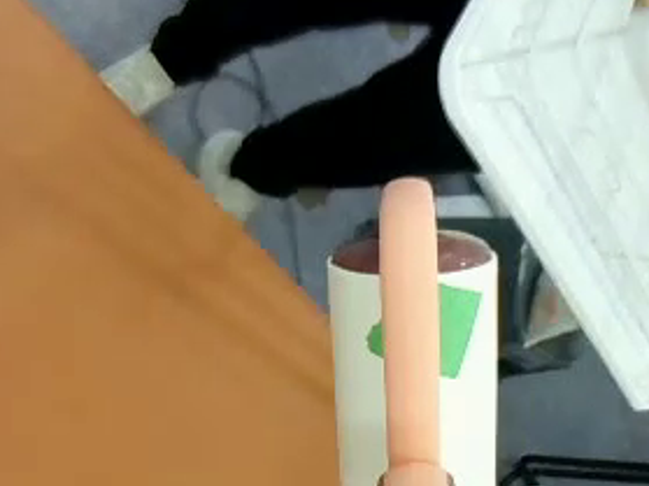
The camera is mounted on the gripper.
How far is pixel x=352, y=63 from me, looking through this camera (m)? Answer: ~1.805 m.
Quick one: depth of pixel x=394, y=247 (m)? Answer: ~0.160 m.
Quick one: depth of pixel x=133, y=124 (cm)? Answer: ~48.6 cm.
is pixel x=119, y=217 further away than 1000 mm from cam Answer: No.
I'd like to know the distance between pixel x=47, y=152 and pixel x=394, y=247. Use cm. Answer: ~33.2 cm.
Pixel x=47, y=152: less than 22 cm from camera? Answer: No.
